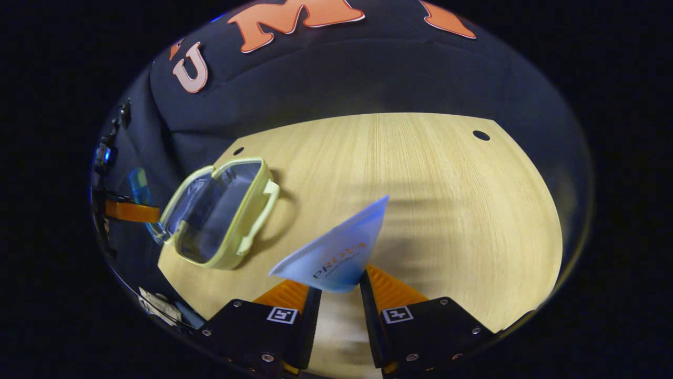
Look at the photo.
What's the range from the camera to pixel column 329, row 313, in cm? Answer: 18.1
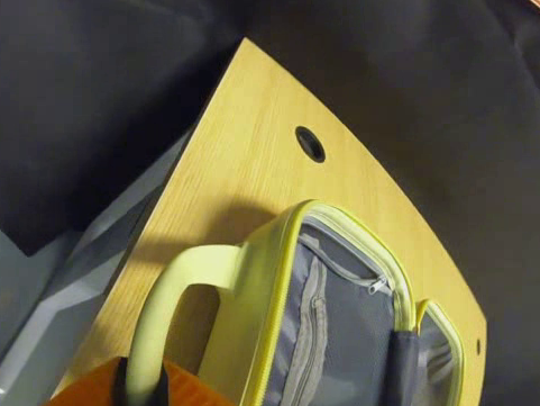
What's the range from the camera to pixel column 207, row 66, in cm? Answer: 51.6
